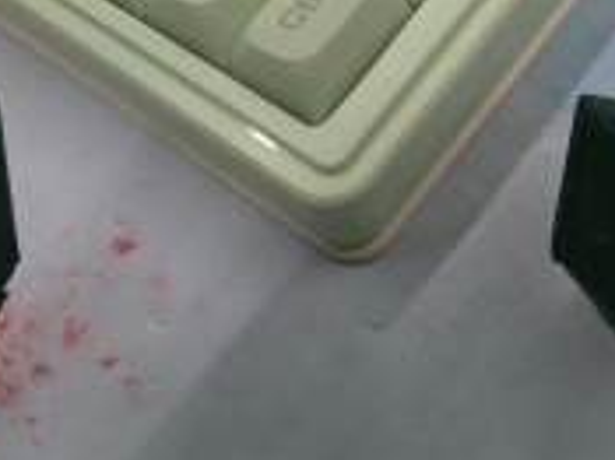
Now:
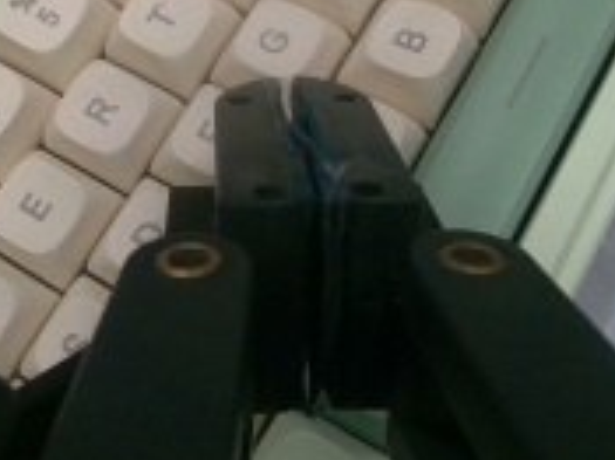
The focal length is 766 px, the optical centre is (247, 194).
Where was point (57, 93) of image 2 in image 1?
out of view
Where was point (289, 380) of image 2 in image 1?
on the gripper
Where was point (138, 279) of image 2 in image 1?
on the gripper
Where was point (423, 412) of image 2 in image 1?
on the gripper
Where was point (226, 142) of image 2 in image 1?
on the gripper
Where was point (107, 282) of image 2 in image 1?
out of view
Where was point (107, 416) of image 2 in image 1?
on the gripper
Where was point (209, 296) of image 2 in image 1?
on the gripper
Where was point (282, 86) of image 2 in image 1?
out of view
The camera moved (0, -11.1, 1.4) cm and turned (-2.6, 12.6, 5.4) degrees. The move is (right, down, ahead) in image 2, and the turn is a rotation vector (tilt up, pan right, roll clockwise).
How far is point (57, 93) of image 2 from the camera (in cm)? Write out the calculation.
Match in image 1: out of view, so can't triangulate
Estimated depth: about 13.0 cm
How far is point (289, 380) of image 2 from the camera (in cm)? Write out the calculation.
Match in image 1: it moves with the camera, so can't triangulate
Estimated depth: about 8.6 cm
